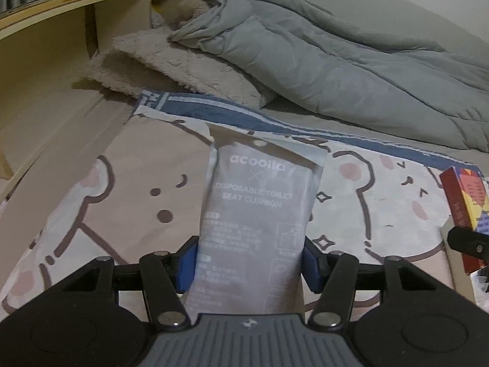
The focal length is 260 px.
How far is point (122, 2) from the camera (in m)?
0.71
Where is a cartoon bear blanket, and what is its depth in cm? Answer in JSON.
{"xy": [83, 204], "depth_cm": 34.2}
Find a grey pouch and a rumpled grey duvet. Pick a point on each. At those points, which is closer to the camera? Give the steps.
Grey pouch: pixel (260, 215), depth ~ 13.2 cm
Rumpled grey duvet: pixel (337, 63), depth ~ 69.7 cm
Compare the depths: 13.2 < 69.7
Answer: grey pouch
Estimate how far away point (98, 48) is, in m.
0.83
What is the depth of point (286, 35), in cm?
65.7
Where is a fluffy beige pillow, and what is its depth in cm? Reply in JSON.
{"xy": [186, 67], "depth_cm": 56.2}
